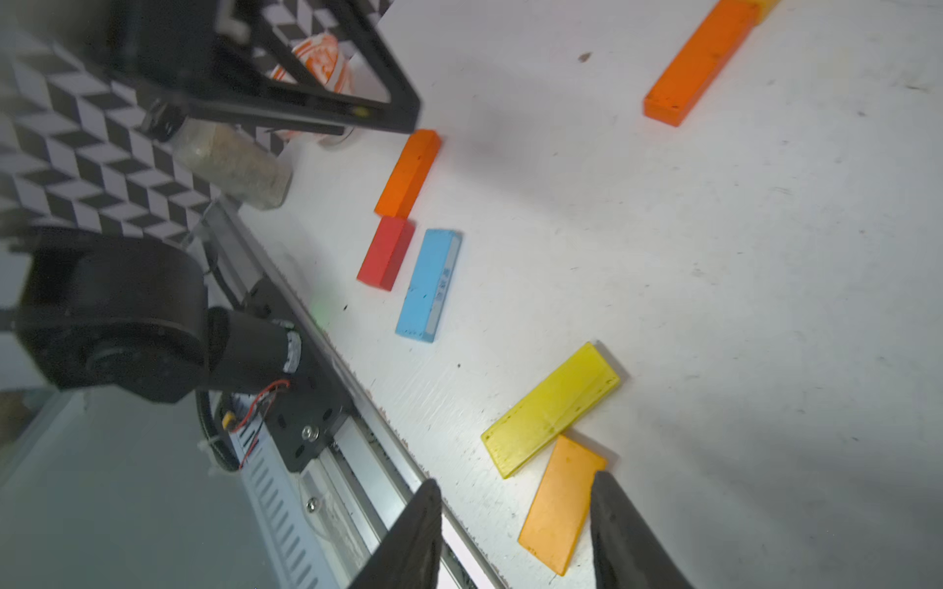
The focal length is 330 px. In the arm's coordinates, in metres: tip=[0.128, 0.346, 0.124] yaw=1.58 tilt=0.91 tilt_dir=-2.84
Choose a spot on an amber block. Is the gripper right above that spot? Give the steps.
Amber block: at (562, 502)
Going straight down, the gripper lands at: (563, 476)
Error right in the picture ~ -0.002 m
Error up in the picture ~ -0.012 m
Picture right, in the arm's axes = (cos(yaw), sin(yaw)) = (cos(1.58), sin(1.58)) = (-0.009, 1.000)
Picture up, in the arm's axes = (-sin(yaw), cos(yaw)) = (-1.000, -0.009)
Move = error right * picture right + error up * picture up = -0.002 * (-0.009, 1.000) + (-0.012) * (-1.000, -0.009) = (0.012, -0.002) m
Target = tip + move = (0.128, 0.346) + (0.012, -0.002) = (0.140, 0.344) m
Distance to move = sqrt(0.012**2 + (-0.002)**2) = 0.012 m
Lined up (within 0.02 m)? 0.012 < 0.02, so yes
